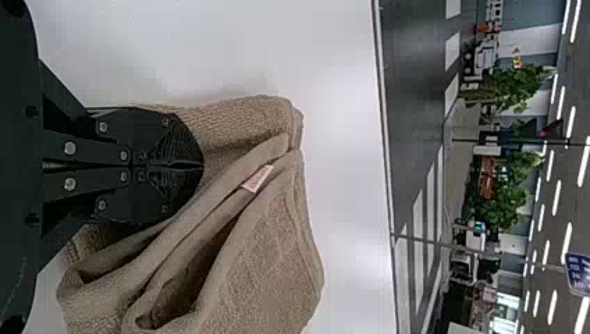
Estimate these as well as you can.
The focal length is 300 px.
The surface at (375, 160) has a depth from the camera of 45.5 cm.
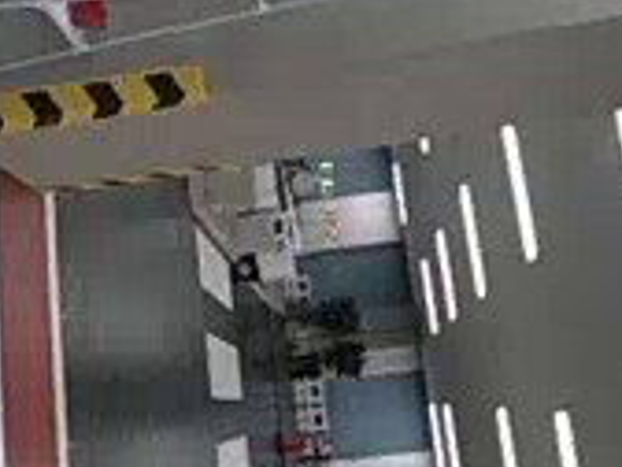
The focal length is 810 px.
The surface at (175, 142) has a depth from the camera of 273.7 cm.
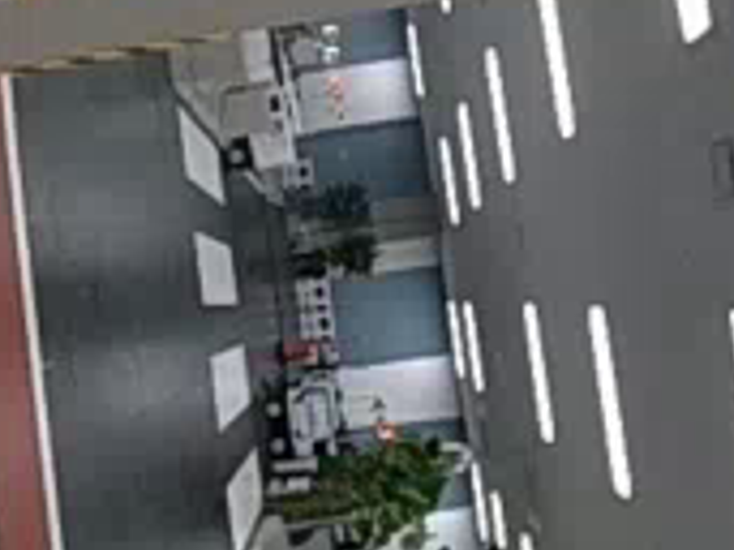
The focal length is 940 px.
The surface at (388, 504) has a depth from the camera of 902.6 cm.
